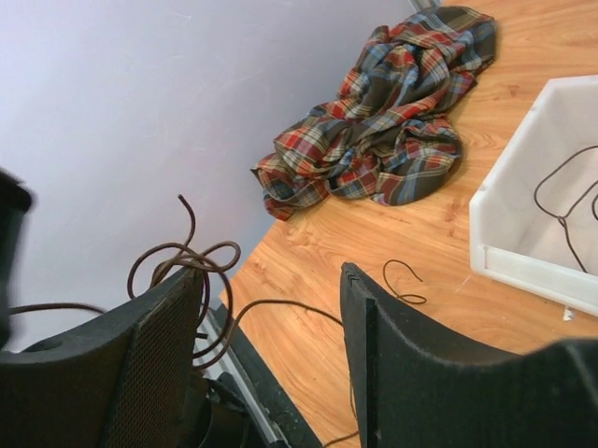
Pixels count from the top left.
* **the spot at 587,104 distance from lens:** 34.9 centimeters
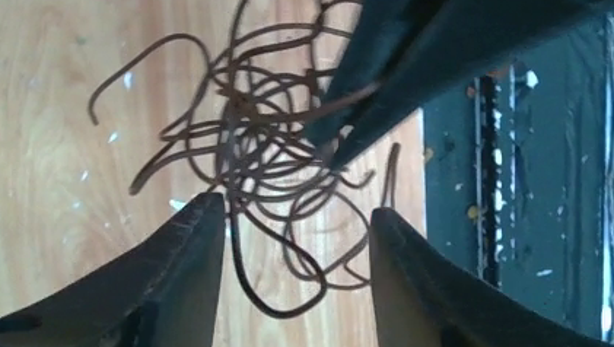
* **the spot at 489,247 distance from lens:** 34.3 centimeters
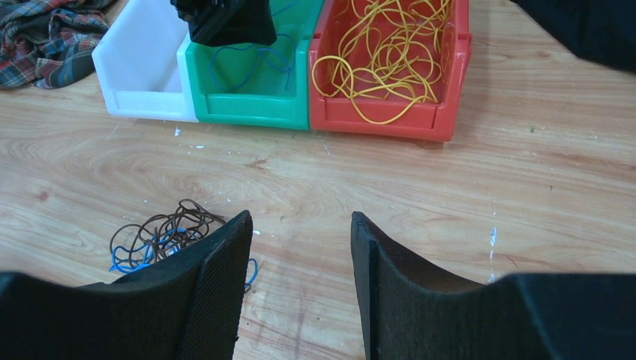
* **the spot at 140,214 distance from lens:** 32.5 centimeters
